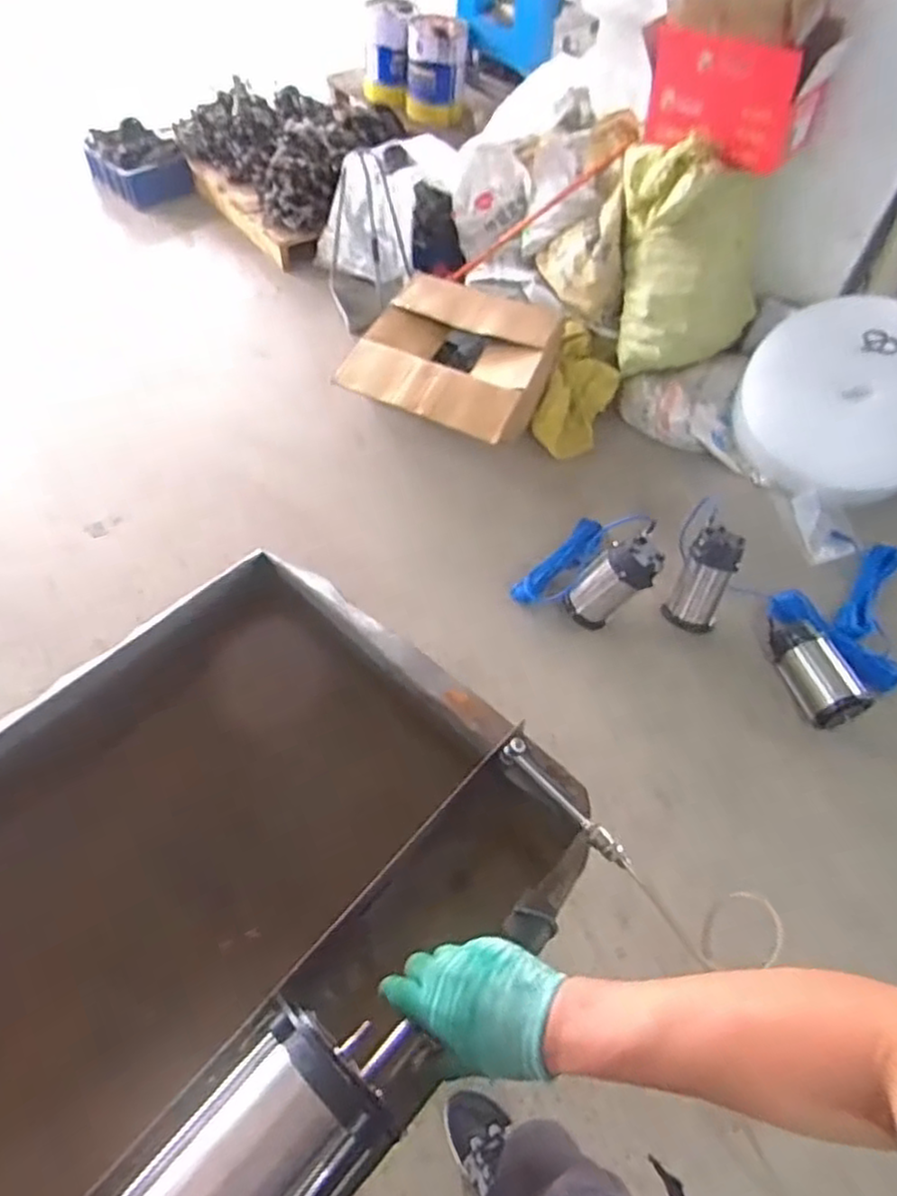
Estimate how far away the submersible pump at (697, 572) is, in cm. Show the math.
Opposite edges: (728, 529), (681, 629)
Physical size ≈ 28.2 cm
Size in pixels = √((728 − 681)² + (629 − 529)²) = 110 px
Focal length ≈ 690 px
Depth = focal length × physical size ÷ size in pixels = 690 × 28.2 ÷ 110 = 176.9 cm
